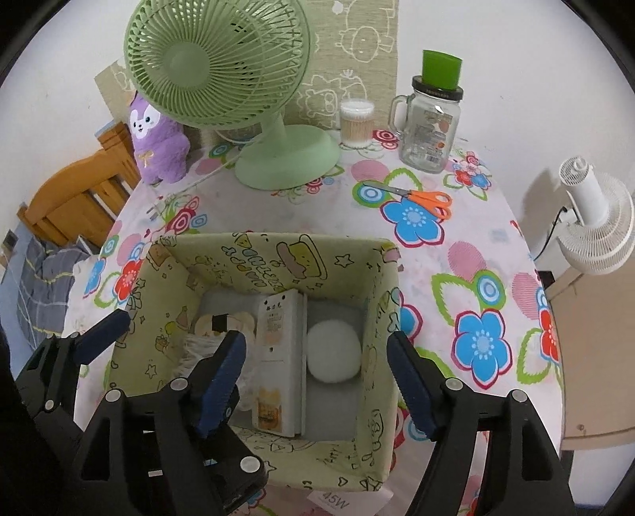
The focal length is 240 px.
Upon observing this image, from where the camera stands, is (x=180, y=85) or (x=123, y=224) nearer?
(x=180, y=85)

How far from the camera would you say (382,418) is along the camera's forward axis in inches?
4.12

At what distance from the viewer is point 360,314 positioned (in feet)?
0.70

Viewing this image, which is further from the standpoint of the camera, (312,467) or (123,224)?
(123,224)

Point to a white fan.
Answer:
(595, 222)

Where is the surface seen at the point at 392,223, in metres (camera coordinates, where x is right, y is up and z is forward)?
(0.092, 0.058, 0.282)

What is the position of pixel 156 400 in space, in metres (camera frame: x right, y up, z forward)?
(-0.055, -0.044, 0.062)

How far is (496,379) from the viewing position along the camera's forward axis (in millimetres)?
178

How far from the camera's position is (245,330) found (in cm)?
21.7

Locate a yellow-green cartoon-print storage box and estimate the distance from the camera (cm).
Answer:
[380,301], 14.5 cm

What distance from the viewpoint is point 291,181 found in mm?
329

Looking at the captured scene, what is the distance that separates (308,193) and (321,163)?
59 millimetres

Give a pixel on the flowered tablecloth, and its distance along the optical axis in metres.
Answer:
(468,261), 0.246 metres

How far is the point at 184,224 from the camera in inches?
12.72

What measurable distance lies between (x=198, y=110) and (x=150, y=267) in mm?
168

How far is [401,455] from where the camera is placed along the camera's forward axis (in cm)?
16.0

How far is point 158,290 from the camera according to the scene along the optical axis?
0.18 m

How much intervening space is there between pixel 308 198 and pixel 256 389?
0.24m

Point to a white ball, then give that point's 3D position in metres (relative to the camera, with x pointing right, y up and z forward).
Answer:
(334, 351), at (0.015, -0.065, 0.192)

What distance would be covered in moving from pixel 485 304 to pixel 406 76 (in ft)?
1.27

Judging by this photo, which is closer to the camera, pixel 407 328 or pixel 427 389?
pixel 427 389

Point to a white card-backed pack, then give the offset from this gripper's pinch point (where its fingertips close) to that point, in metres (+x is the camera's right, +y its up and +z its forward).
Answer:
(275,341), offset (-0.034, -0.020, 0.063)

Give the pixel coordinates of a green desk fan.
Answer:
(222, 67)
